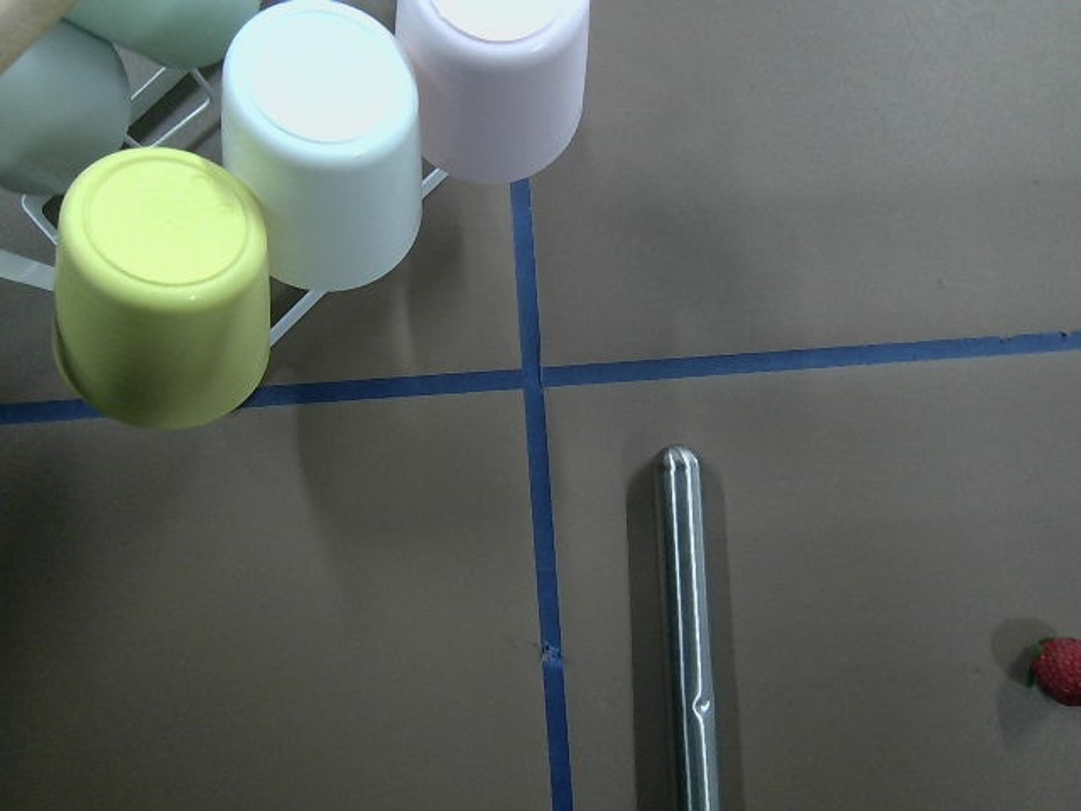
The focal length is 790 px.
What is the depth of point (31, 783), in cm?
37.3
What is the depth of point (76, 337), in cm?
25.2
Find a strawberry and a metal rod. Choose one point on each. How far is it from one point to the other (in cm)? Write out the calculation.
Strawberry: at (1056, 666), depth ≈ 36.7 cm
Metal rod: at (678, 465), depth ≈ 36.8 cm
Difference across the image ≈ 20.2 cm
Depth difference = 36.8 - 36.7 = 0.1 cm
Straight-line distance = sqrt(difference across the image^2 + depth difference^2) = sqrt(20.2^2 + 0.1^2) = 20.2 cm
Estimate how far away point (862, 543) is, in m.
0.384
